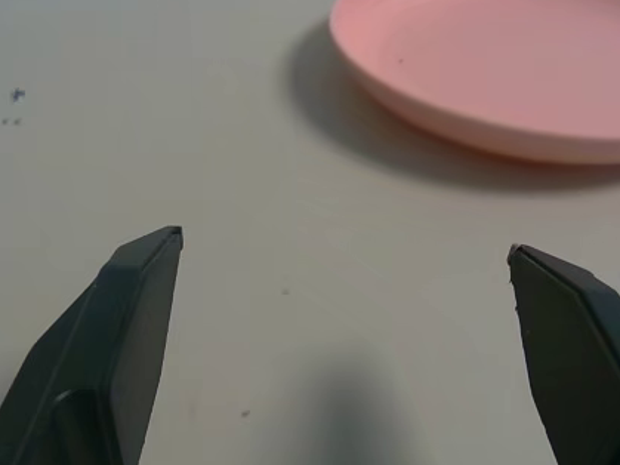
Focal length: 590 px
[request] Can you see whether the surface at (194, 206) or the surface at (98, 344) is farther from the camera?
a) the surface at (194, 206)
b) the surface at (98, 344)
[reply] a
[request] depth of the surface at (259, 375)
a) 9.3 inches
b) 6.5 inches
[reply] b
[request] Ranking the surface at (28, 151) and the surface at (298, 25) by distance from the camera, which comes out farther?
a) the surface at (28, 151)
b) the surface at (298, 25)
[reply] b
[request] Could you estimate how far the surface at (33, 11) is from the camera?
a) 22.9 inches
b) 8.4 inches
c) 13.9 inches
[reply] c
